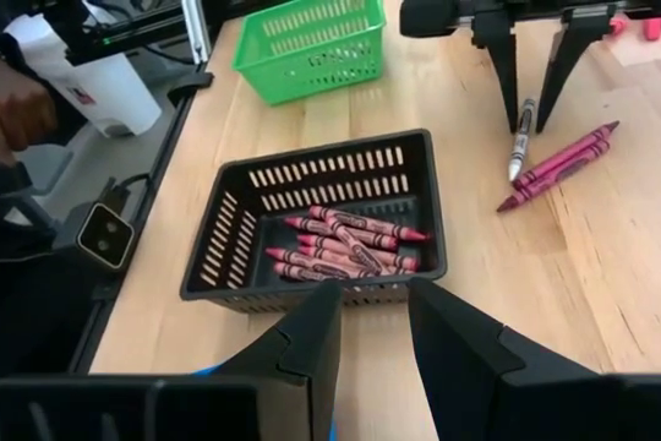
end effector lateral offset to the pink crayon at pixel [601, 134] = right by 0.173 m
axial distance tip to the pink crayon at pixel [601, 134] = 0.187 m
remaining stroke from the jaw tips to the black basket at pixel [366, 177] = 0.186 m
